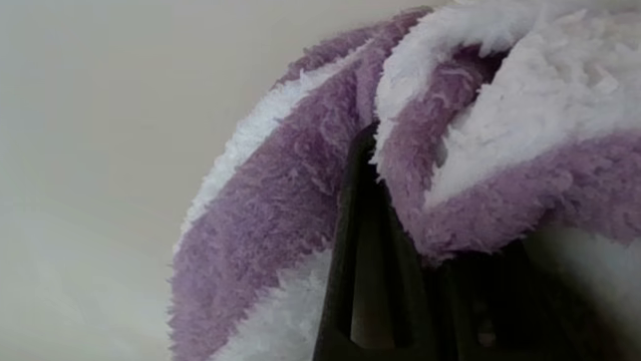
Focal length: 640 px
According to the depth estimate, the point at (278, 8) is 0.153 m from the camera.
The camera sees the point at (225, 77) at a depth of 0.161 m.
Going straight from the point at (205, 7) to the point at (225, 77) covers 0.018 m.
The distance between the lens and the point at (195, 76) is 0.164 m.
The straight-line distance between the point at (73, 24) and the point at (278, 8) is 0.059 m.
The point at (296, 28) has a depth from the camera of 0.152 m.
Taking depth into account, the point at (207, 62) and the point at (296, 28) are 0.025 m apart.
